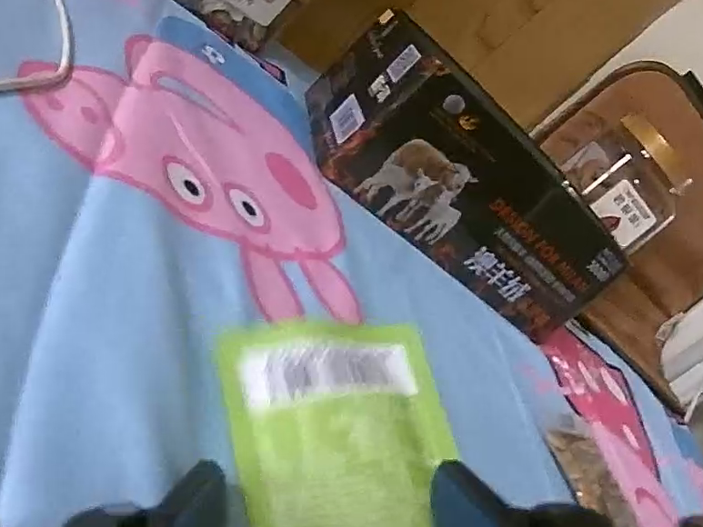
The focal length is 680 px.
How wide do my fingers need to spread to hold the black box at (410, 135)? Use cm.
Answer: 8.4
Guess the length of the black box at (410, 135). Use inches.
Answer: 8.3
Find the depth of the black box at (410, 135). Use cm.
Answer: 32.3
